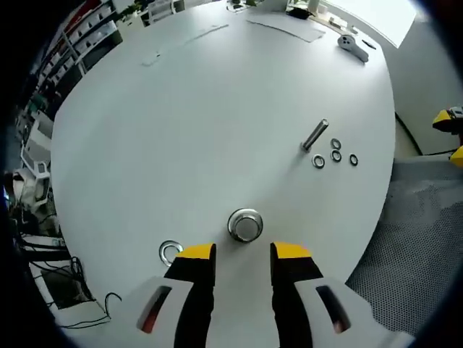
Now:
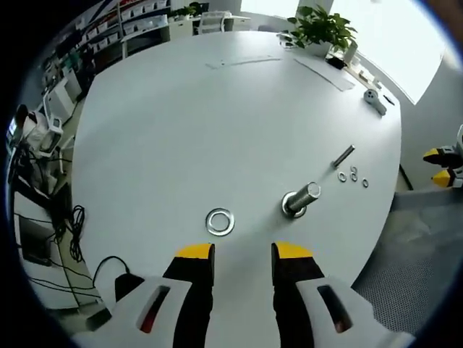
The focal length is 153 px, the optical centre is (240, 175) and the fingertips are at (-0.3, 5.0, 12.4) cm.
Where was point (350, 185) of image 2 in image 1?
[332, 168]
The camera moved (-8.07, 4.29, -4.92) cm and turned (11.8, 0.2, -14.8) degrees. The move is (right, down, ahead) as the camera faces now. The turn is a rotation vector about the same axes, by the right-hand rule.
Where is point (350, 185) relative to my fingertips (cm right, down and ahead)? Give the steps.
Match in image 1: (332, 168)
Lens distortion: large, but it has little effect on this depth
With the camera's turn undone = (332, 168) rotated by (-11.8, -0.2, 14.8) degrees = (328, 224)
Disparity in y = 224 − 185 = 39 px
Pixels from centre = 224 − 175 = 49 px
Depth = (focal length × move down − pixels from centre × move ahead) ÷ disparity = (153 × 4.29 − 49 × (-4.92)) ÷ 39 = (656.37 − (-241.08)) ÷ 39 = 897.45 ÷ 39 = 23.0 cm
Right of the camera ≈ 20.3 cm
Down from the camera ≈ 1.9 cm
Offset = (right, down, depth) − fingertips = (20.3, 1.9, 23.0) − (-0.3, 5.0, 12.4) = (20.6, -3.1, 10.6) cm
Would closing now pinch that exact spot? no
